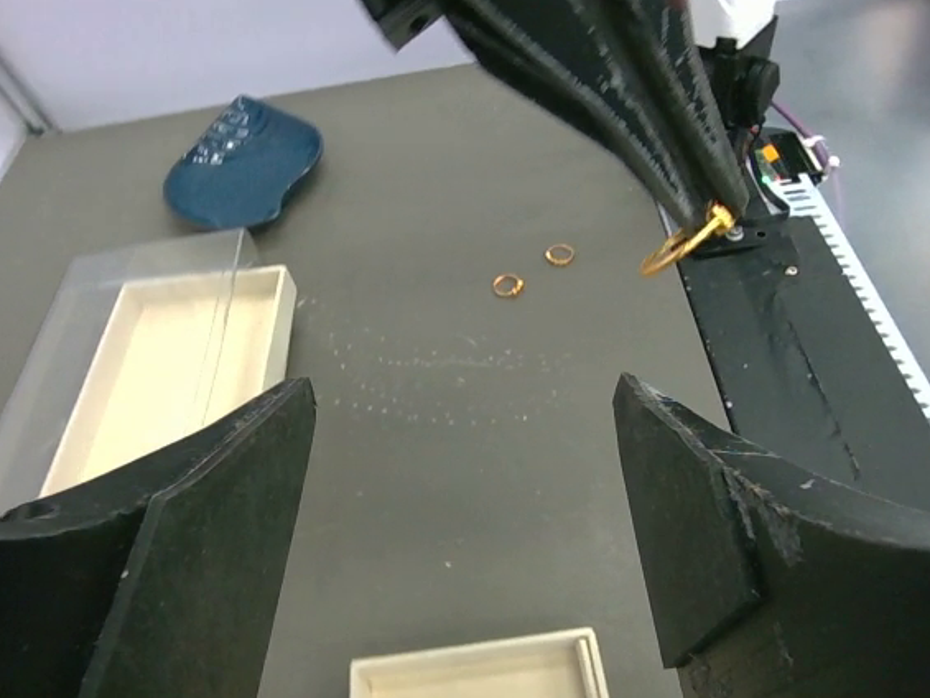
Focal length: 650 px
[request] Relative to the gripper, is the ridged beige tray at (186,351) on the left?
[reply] yep
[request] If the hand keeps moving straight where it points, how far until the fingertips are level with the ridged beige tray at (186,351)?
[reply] That'd be 204mm.
